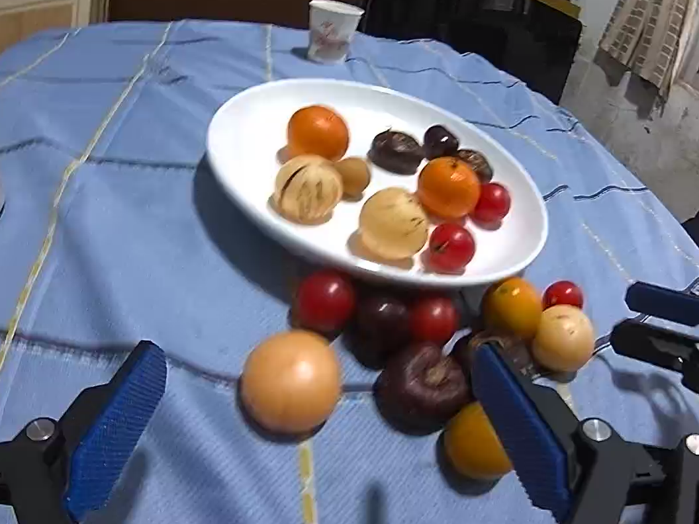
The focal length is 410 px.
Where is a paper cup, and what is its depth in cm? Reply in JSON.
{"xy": [334, 28], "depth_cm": 48.7}
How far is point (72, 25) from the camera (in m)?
0.99
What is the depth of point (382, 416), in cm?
17.3
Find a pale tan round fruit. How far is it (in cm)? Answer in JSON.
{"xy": [291, 380], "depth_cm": 15.2}
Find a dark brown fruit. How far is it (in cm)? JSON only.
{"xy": [420, 385], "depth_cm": 16.8}
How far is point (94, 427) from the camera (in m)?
0.07
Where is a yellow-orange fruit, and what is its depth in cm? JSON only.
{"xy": [472, 446], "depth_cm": 13.9}
